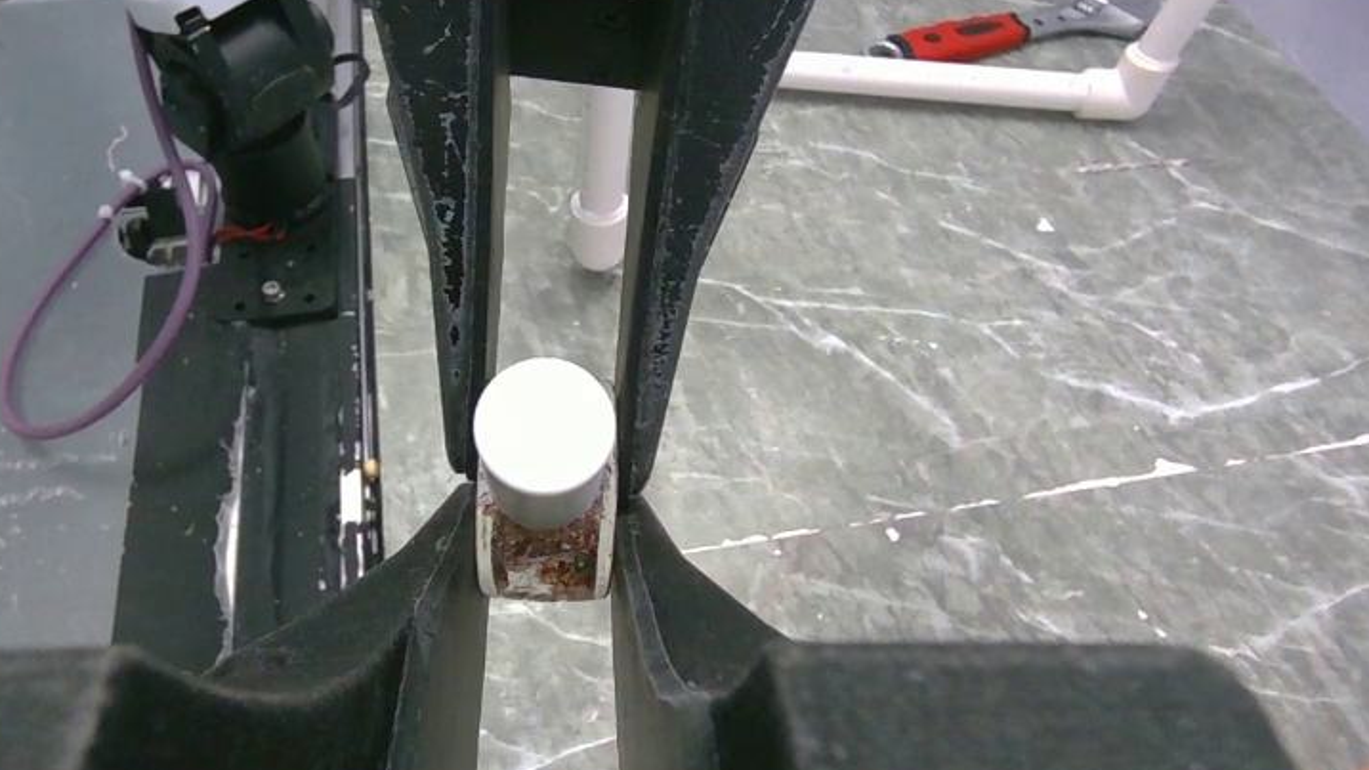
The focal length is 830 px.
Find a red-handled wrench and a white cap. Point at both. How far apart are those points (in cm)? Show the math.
Red-handled wrench: pixel (980, 37), depth ≈ 62.1 cm
White cap: pixel (547, 421), depth ≈ 9.1 cm
Gap across the image ≈ 41.1 cm
Depth gap = 62.1 - 9.1 = 53.0 cm
Total distance = √(gap across the image² + depth gap²) = √(41.1² + 53.0²) = 67.1 cm
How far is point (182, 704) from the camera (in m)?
0.04
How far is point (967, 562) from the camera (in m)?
0.41
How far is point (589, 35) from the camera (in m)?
0.15
